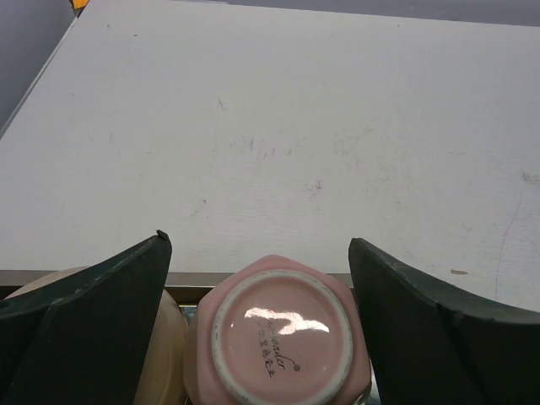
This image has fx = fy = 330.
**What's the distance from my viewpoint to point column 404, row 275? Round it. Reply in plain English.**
Relative to the camera, point column 404, row 275 sits at a depth of 10 cm.

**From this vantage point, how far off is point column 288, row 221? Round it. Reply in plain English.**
The z-distance from the camera to point column 288, row 221 is 26 cm.

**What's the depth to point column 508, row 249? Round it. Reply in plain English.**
Point column 508, row 249 lies at roughly 26 cm from the camera.

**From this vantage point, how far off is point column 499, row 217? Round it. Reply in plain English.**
The distance from the camera to point column 499, row 217 is 27 cm.

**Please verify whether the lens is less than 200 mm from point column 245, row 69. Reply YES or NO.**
NO.

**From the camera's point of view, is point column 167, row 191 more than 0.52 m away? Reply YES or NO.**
NO.

